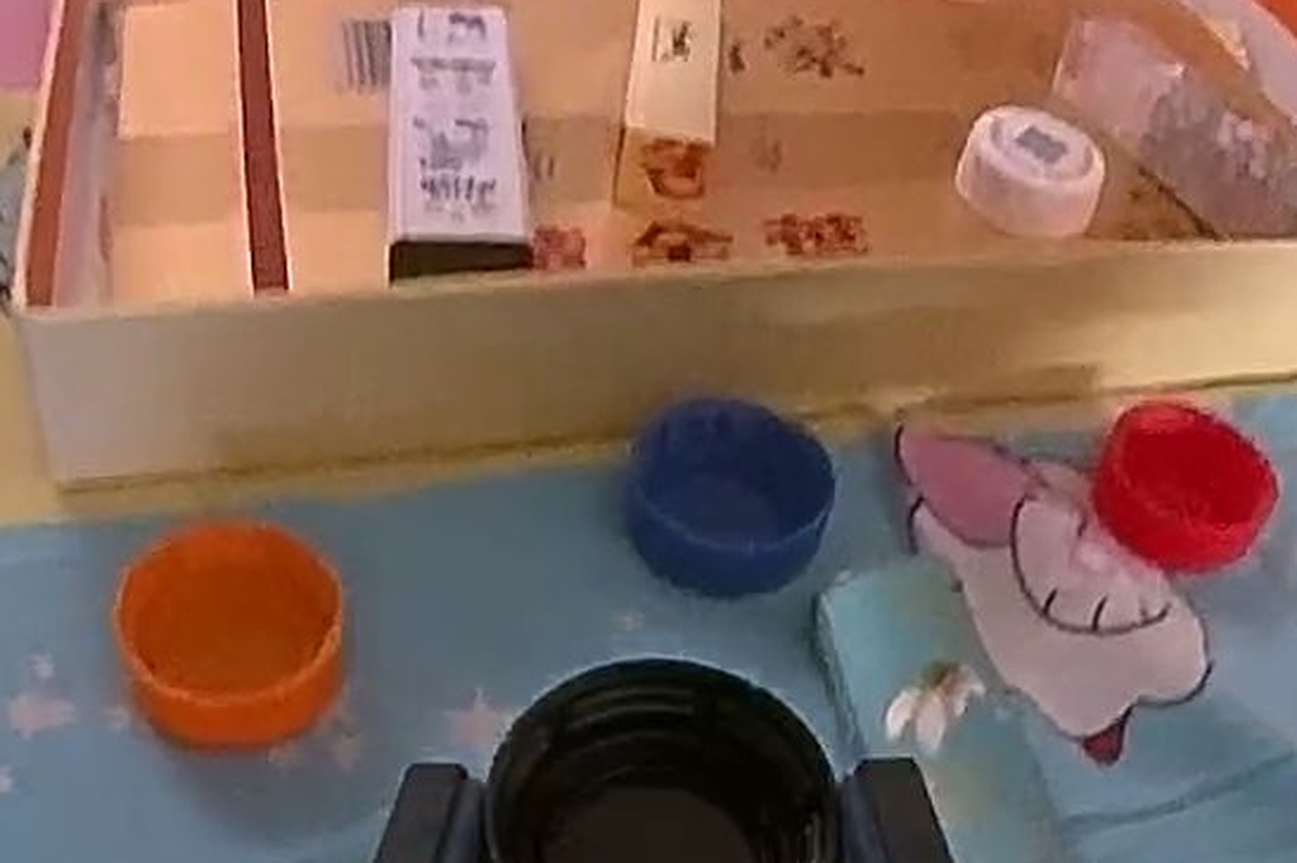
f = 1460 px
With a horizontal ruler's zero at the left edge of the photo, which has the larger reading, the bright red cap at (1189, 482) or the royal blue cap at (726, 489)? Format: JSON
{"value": "the bright red cap"}
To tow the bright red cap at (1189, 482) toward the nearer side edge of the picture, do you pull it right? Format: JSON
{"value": "yes"}
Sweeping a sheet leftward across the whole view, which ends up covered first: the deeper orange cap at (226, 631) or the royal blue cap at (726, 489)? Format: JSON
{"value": "the royal blue cap"}
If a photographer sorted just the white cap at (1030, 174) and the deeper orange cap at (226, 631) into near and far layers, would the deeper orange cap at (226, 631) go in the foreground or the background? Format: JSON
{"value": "the foreground"}
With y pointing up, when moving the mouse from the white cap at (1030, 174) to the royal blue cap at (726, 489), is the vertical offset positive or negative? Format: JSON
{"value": "negative"}
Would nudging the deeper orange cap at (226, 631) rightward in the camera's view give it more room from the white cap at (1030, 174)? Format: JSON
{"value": "no"}
